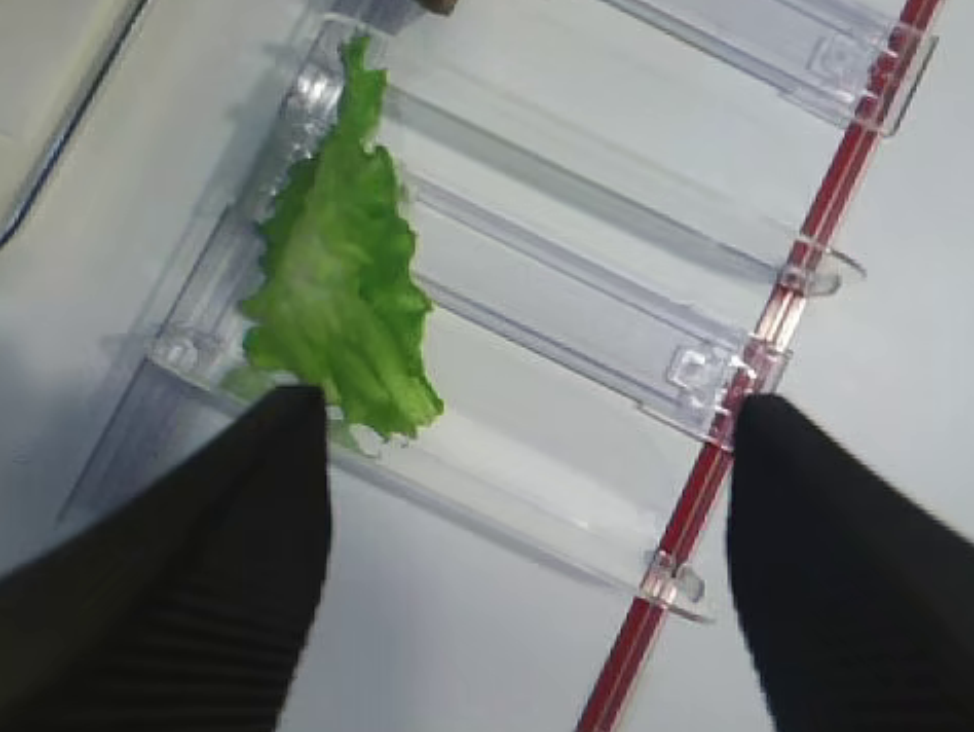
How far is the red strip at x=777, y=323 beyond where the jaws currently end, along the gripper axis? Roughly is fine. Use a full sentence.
Looking down the gripper's axis, the fingertips are behind the red strip at x=777, y=323 by 20 cm.
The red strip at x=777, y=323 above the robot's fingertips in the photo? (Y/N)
Y.
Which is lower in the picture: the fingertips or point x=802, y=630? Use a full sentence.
In the picture, point x=802, y=630 appears lower than the fingertips.
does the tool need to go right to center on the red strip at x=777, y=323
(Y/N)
Y
